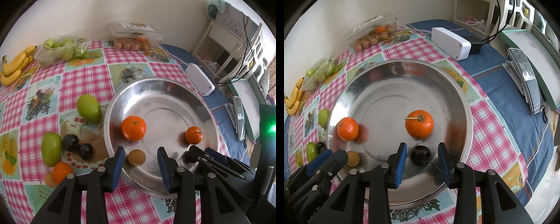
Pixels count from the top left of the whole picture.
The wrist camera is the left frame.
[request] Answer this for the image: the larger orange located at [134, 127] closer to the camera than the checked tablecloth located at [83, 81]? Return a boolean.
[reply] true
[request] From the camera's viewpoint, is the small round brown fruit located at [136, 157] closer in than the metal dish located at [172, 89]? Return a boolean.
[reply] true
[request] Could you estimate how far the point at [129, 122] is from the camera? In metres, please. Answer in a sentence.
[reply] In this image, the depth of the point at [129, 122] is roughly 0.157m.
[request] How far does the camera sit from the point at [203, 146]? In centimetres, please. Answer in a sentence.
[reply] Looking through the camera, the point at [203, 146] is about 20.2cm away.
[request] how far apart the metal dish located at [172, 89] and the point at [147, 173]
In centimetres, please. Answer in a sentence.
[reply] As the crow flies, the metal dish located at [172, 89] to the point at [147, 173] is 18.7cm.
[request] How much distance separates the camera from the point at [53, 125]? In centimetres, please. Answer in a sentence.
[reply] The depth of the point at [53, 125] is 15.1cm.
